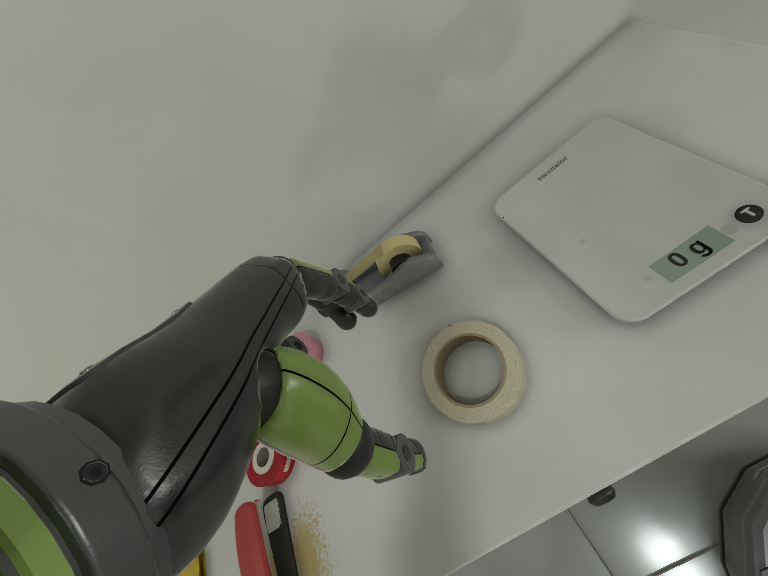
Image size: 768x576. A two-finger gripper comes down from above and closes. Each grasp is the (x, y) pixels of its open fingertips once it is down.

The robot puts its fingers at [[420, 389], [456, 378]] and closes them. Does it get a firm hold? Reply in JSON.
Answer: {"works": true}

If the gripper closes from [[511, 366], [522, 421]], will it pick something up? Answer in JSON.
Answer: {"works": false, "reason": "finger_hits_object"}

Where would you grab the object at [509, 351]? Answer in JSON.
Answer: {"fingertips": [[445, 424], [463, 391]]}

